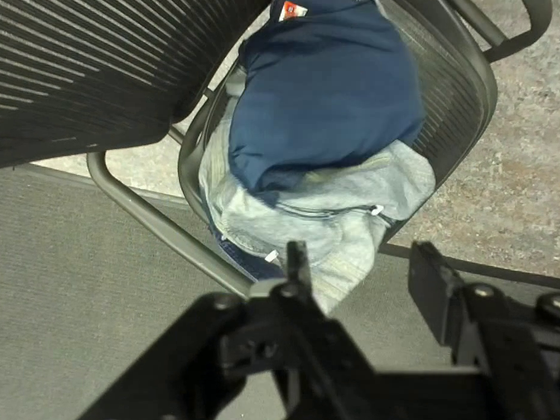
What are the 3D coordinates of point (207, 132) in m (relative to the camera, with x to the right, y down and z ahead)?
(-0.132, -0.140, 0.799)

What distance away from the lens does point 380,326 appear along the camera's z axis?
4.489 feet

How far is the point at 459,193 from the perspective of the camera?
1281mm

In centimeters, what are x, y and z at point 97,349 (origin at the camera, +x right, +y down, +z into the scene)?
(-57.6, 44.1, 138.8)

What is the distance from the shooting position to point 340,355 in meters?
0.092

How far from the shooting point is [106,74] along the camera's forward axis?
0.479 metres

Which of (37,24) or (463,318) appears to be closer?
(463,318)

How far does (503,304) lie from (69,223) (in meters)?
1.347

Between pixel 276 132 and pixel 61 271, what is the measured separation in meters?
1.027

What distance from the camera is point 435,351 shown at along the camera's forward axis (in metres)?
1.398

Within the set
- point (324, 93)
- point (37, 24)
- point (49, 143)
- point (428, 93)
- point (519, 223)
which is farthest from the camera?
point (519, 223)

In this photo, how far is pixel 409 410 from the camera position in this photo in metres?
0.077

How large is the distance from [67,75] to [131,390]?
0.419m

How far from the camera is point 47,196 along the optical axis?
4.143 ft

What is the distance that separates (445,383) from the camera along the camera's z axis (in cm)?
9.2

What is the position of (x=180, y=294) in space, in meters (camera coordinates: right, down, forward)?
(-0.303, 0.257, 1.341)

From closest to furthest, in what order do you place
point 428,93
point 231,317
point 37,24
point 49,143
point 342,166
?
point 231,317
point 37,24
point 49,143
point 342,166
point 428,93

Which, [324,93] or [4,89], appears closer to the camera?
[4,89]

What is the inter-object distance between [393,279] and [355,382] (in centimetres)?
130.3

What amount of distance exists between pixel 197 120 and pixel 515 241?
1.021 meters

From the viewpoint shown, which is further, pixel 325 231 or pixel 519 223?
pixel 519 223

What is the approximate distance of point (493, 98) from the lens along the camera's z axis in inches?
30.72

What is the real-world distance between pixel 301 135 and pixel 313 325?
49.4cm
